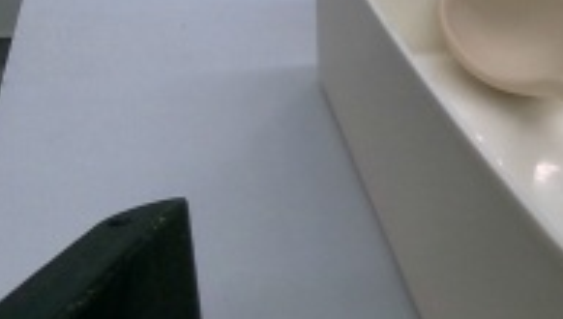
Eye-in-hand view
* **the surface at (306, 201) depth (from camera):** 25.9 centimeters.
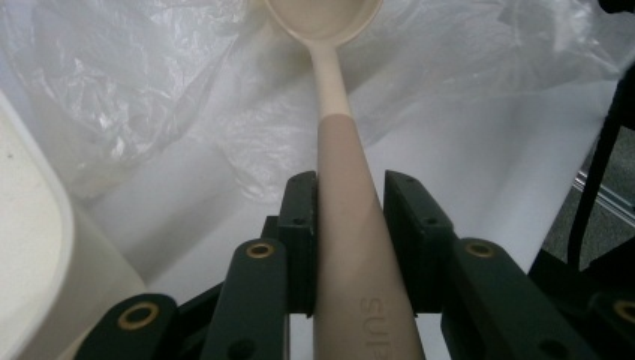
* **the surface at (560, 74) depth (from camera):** 29.4 centimeters.
